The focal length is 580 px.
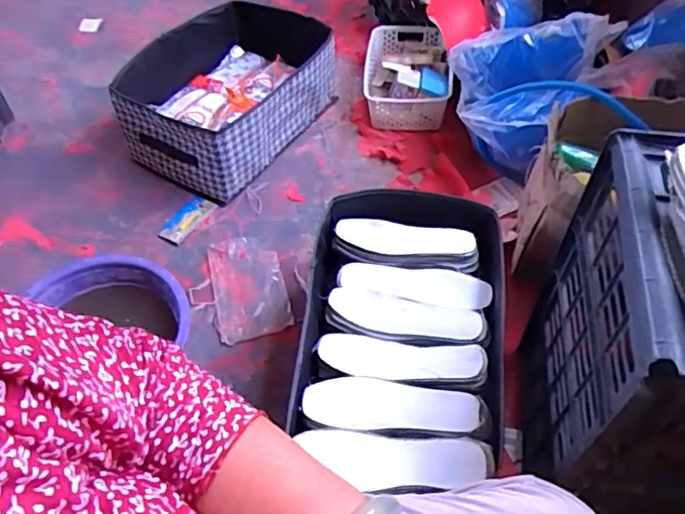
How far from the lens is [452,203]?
93.6cm

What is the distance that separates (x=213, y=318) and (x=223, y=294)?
0.159ft

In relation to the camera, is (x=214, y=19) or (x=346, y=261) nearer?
(x=346, y=261)

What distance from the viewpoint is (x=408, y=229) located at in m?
0.96

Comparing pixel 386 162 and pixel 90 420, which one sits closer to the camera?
pixel 90 420

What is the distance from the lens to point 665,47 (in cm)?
114.1

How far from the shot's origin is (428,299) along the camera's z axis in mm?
874

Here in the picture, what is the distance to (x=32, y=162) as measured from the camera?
1.36 metres

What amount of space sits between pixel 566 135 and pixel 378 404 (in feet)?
1.83

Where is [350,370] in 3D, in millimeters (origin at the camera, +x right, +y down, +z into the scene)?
(10, 151, 777)

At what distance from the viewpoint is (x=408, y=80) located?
4.176ft

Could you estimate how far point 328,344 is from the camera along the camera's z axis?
2.663ft

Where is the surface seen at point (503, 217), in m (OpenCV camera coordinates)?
(0.321, -0.080, 1.160)

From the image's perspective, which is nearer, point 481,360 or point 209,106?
point 481,360

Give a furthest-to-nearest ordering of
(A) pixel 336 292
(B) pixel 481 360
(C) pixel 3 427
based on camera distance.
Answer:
(A) pixel 336 292 → (B) pixel 481 360 → (C) pixel 3 427

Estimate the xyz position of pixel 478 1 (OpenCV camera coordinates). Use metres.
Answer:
(0.309, -0.579, 1.306)

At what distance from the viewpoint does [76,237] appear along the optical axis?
1196 mm

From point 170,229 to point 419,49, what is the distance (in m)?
0.73

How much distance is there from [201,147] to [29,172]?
0.51 m

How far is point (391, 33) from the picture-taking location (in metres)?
1.41

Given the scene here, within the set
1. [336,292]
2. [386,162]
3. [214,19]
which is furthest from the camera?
[214,19]

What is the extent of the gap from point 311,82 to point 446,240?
0.51 m

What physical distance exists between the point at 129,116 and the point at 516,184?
81.4 cm
